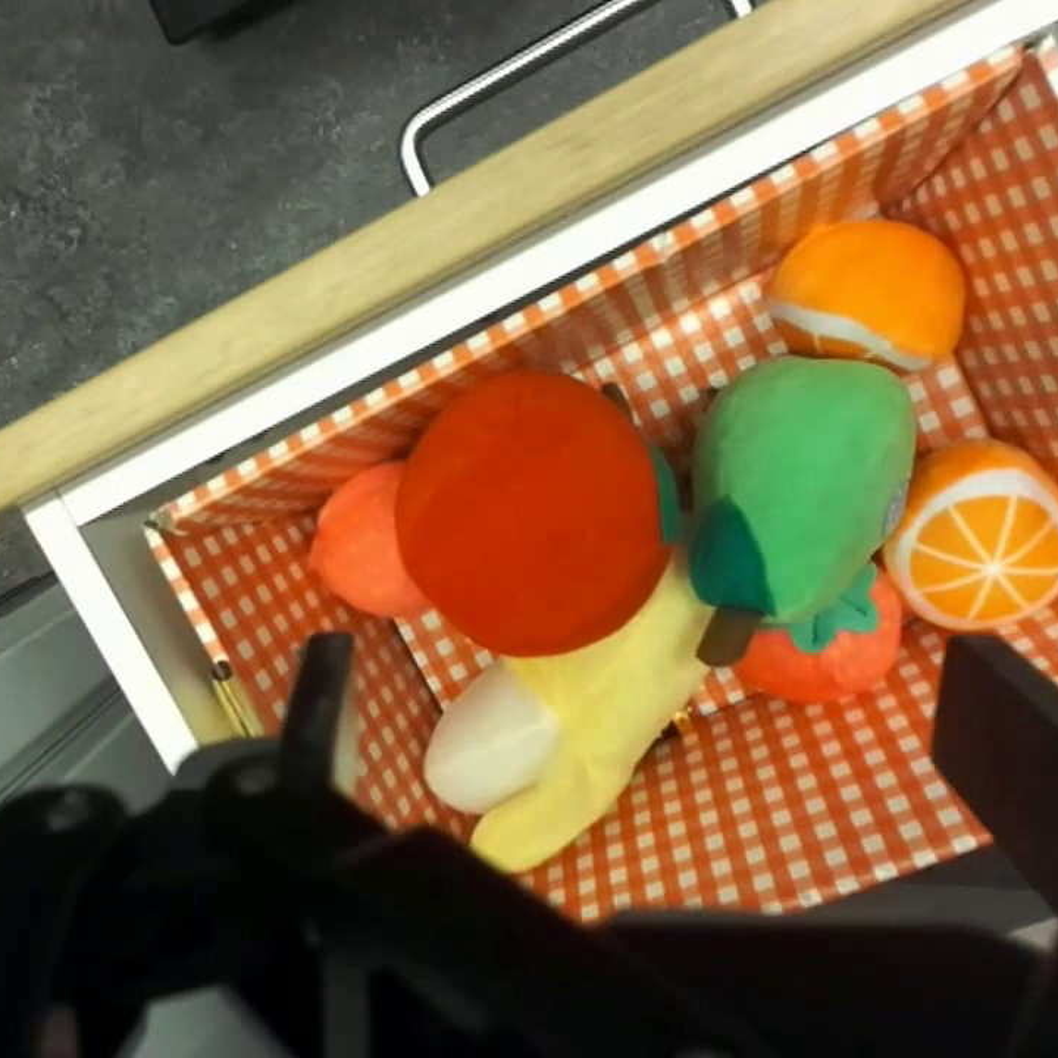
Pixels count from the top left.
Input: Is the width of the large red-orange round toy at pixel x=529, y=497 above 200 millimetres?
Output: no
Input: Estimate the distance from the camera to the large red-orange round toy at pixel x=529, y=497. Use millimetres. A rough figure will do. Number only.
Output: 288
